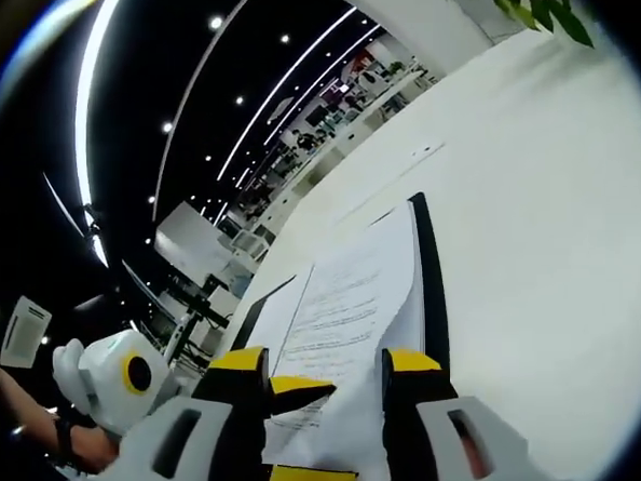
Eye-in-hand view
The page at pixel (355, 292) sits 22.7 cm from the camera.
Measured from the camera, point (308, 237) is 55.4 cm away.
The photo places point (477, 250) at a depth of 14.3 cm.
